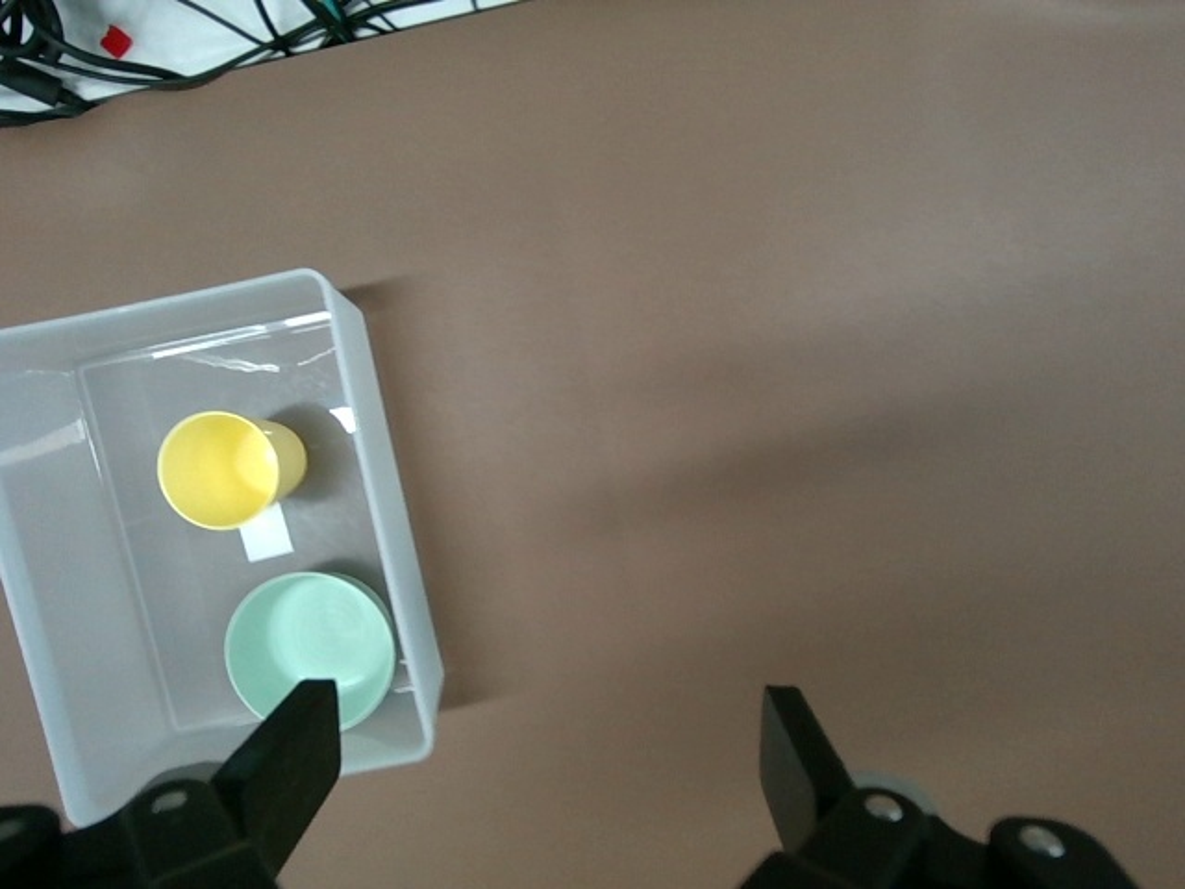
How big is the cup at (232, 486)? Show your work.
Real span ≈ 7.7 cm
Endpoints: (232, 413), (232, 528)
Span in the image = 528 - 413 = 115 px
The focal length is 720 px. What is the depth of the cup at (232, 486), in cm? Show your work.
Depth = focal length * real span / span in the image = 720 * 7.7 / 115 = 48.2 cm
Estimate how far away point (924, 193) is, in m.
0.544
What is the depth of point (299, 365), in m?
0.539
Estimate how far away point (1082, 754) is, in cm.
58.3
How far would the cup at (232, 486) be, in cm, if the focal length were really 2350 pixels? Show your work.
Depth = focal length * real span / span in the image = 2350 * 7.7 / 115 = 157.3 cm
